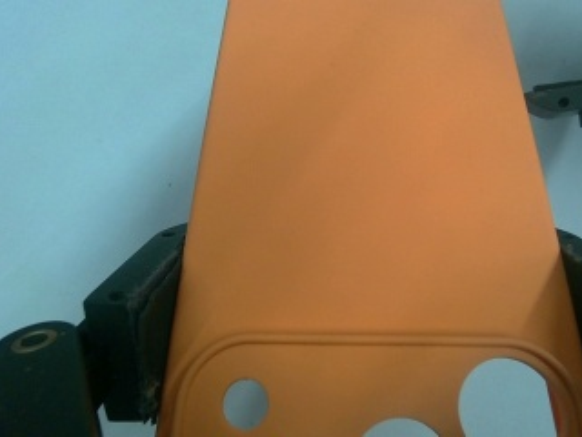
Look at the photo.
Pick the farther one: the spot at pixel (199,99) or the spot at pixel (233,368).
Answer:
It's the spot at pixel (199,99).
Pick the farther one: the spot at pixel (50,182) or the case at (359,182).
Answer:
It's the spot at pixel (50,182).
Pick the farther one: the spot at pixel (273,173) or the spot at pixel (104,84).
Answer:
It's the spot at pixel (104,84).
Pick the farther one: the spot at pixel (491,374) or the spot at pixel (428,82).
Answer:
It's the spot at pixel (491,374).
